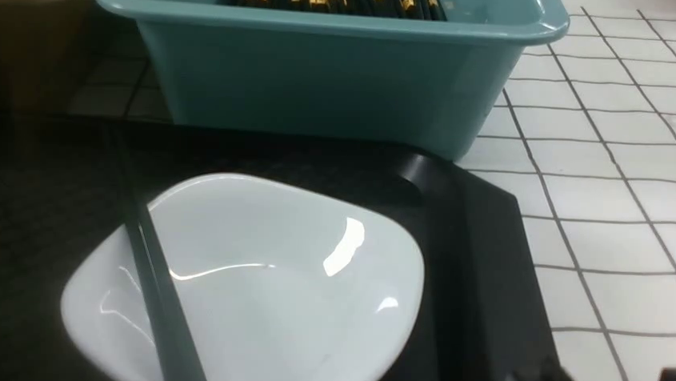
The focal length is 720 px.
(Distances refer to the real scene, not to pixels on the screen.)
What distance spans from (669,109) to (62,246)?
0.387 meters

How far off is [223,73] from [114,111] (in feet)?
0.314

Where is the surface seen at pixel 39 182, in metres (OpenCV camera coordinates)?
(-0.153, -0.004, 0.375)

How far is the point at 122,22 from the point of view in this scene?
1.657 feet

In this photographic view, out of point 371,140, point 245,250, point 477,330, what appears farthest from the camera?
point 371,140

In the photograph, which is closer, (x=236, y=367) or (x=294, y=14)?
(x=236, y=367)

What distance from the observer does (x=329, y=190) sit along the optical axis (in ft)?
1.267

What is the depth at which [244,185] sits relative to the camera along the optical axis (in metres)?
0.335

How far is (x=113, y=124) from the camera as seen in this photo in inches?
16.53

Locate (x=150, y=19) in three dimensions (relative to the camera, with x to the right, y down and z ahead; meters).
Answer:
(-0.088, -0.080, 0.347)

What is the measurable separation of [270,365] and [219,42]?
165 mm

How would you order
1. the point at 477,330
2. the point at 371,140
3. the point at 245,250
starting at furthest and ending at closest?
the point at 371,140 → the point at 245,250 → the point at 477,330

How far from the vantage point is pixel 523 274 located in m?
0.288

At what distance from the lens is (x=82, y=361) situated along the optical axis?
282mm

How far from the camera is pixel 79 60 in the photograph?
17.17 inches

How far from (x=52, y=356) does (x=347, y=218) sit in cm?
13.3

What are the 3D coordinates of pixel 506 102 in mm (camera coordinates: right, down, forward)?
(111, -57, 482)

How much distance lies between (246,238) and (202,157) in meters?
0.089

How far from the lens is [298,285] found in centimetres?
32.1

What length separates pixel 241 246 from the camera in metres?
0.332

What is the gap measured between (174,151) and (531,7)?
8.08 inches

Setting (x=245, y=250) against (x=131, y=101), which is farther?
(x=131, y=101)

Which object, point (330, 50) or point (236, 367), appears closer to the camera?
point (236, 367)
